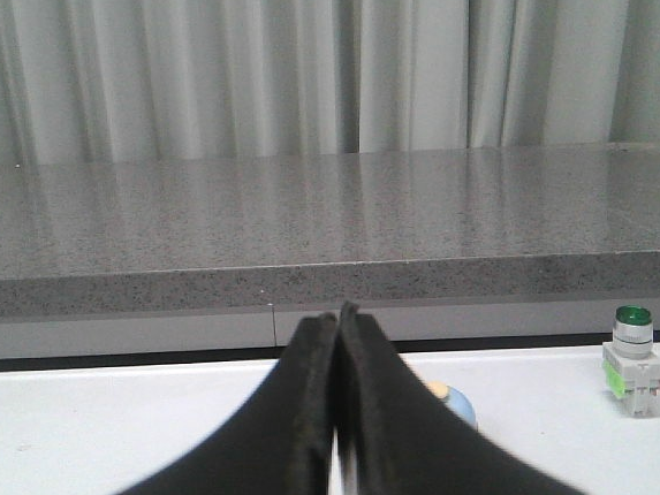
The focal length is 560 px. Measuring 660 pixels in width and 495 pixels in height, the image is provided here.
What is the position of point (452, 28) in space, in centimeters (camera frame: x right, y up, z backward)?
(22.8, 41.0, -104.0)

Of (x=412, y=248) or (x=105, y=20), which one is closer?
(x=412, y=248)

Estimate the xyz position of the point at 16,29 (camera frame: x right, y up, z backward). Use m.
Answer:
(-0.585, 0.408, -1.053)

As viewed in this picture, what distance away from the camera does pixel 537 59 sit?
109.5cm

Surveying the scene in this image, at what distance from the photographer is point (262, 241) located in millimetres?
596

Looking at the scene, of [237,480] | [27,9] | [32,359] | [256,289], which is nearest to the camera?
[237,480]

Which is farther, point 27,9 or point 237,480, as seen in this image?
point 27,9

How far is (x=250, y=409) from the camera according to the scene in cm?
8.3

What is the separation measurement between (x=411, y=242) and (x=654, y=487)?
28.3cm

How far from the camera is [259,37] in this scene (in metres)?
1.056

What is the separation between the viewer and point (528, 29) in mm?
1052

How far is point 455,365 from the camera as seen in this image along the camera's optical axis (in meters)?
0.528

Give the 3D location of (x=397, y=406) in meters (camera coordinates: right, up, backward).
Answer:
(0.010, -0.023, -0.082)

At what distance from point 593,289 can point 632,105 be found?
811 millimetres

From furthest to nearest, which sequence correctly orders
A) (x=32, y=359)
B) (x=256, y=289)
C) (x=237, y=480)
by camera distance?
(x=32, y=359) > (x=256, y=289) > (x=237, y=480)

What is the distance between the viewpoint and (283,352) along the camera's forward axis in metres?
0.104

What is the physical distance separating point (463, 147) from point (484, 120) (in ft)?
0.217

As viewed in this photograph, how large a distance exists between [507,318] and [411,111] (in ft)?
2.169

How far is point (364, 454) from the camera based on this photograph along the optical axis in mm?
75

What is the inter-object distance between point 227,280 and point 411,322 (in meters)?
0.182

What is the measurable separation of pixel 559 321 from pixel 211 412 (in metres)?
0.324

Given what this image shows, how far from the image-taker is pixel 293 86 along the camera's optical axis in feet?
3.701

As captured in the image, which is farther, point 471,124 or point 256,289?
point 471,124
